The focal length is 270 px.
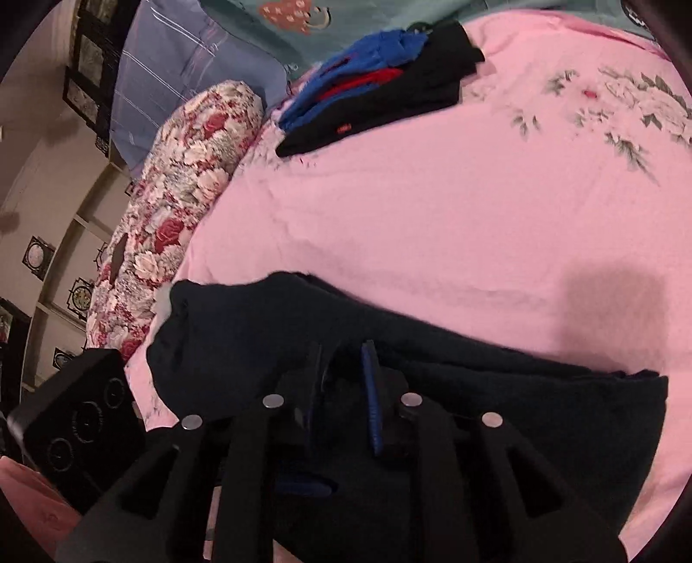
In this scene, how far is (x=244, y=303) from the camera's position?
0.764 feet

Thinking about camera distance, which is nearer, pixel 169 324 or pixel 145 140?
pixel 169 324

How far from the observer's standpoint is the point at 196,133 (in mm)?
494

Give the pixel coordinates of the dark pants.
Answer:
[555, 411]

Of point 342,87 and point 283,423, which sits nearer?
point 283,423

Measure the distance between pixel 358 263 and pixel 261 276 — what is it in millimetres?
124

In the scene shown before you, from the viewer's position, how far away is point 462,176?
0.185m

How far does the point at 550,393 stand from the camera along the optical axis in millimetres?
85

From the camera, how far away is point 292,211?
0.306 m

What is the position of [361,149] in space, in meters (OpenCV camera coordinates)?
(0.022, -0.154, 0.281)

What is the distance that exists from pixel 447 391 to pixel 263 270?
0.230 metres

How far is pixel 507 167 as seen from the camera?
0.163 m

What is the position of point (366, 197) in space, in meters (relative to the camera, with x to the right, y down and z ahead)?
(0.023, -0.080, 0.240)

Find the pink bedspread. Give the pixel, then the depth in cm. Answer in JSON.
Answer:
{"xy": [454, 217], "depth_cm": 17.5}

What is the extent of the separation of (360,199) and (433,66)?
193 mm

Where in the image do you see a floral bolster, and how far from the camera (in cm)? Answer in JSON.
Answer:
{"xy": [172, 208], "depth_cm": 47.2}

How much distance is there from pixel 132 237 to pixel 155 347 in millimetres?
357

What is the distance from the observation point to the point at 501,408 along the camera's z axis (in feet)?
0.310

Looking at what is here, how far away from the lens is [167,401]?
0.219 meters

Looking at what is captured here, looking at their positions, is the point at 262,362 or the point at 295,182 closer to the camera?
the point at 262,362
